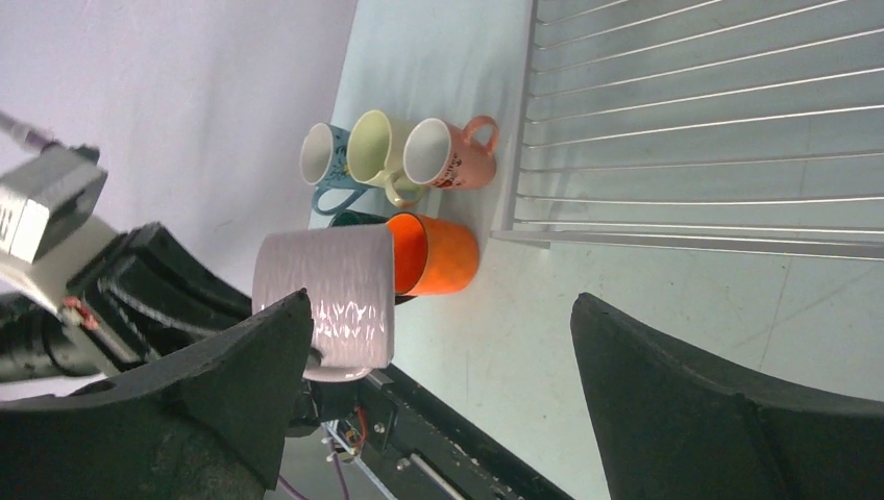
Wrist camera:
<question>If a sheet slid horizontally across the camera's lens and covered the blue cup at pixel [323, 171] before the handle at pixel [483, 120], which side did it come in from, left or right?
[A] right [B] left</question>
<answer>[B]</answer>
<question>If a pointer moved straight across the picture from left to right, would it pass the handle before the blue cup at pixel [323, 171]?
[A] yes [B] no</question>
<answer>[B]</answer>
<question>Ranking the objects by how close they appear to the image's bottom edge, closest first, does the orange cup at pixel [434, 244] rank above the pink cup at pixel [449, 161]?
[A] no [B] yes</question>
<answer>[B]</answer>
